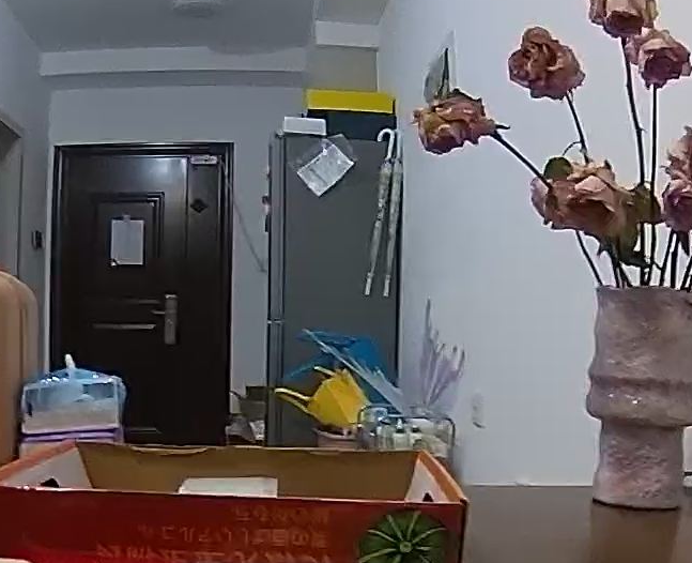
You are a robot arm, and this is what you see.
<question>Is point (547, 89) more than 1 m from where the picture was taken? Yes or no?</question>
<answer>no</answer>
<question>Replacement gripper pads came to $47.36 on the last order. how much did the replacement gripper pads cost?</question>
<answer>The replacement gripper pads cost $47.36.</answer>
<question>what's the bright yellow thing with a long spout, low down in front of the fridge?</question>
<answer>A watering can</answer>
<question>Give the 3D distance separating point (547, 89) and the shallow red printed cardboard box at pixel (224, 527). Use m.</question>
<answer>roughly 0.53 m</answer>
<question>How far is the shallow red printed cardboard box at pixel (224, 527) from me, looking through this camera (m)?</question>
<answer>roughly 0.48 m</answer>
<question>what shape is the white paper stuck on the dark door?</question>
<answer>Upright rectangle</answer>
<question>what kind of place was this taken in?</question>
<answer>It's inside a home, looking across a dark tabletop towards the front door.</answer>
